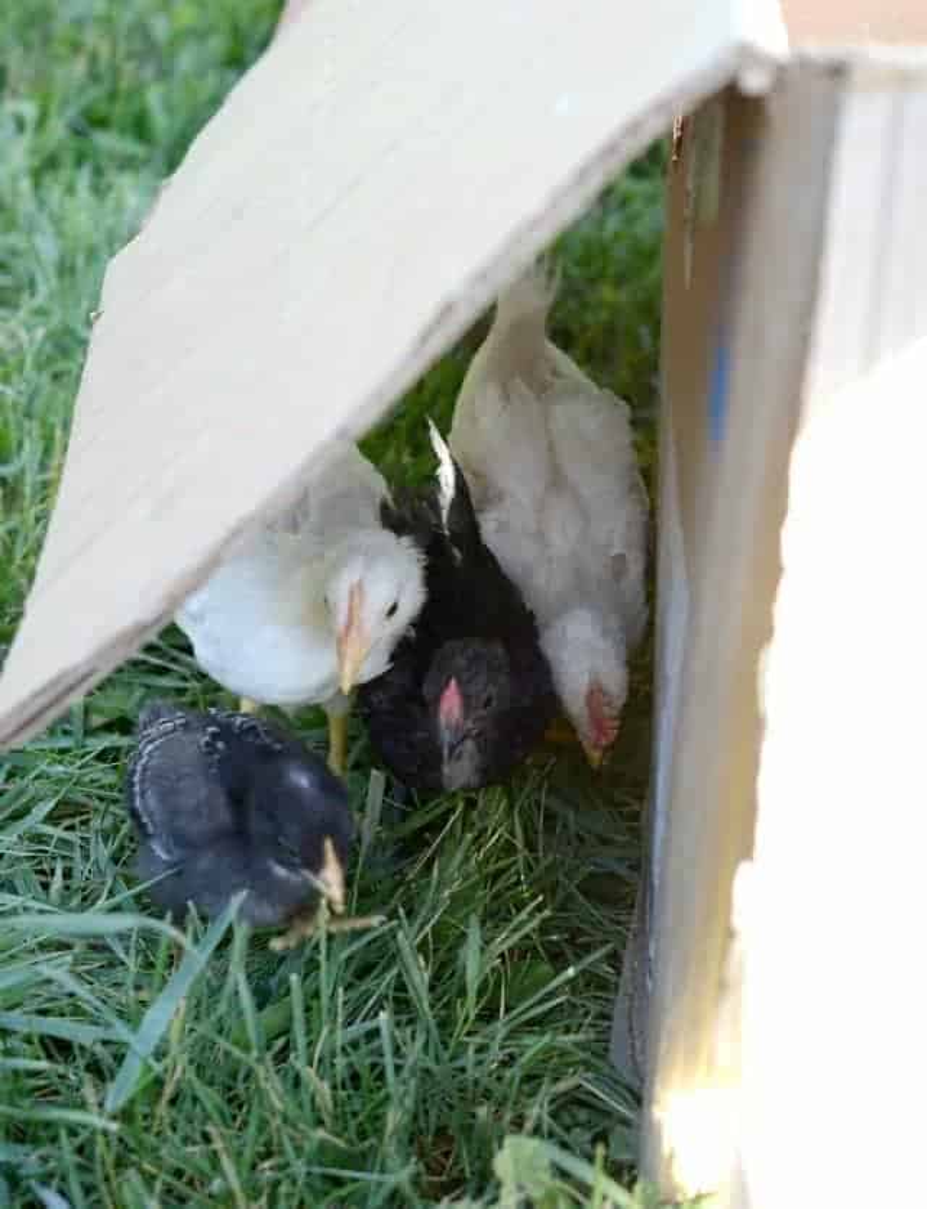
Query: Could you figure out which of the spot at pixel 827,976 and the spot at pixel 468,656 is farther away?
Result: The spot at pixel 468,656.
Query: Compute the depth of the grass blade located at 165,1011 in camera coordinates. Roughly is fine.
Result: ~0.81 metres.
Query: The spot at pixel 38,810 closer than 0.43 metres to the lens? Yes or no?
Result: No.
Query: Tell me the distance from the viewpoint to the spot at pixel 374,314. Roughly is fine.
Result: ~0.67 metres.
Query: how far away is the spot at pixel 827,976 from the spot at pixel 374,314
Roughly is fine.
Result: ~0.25 metres.
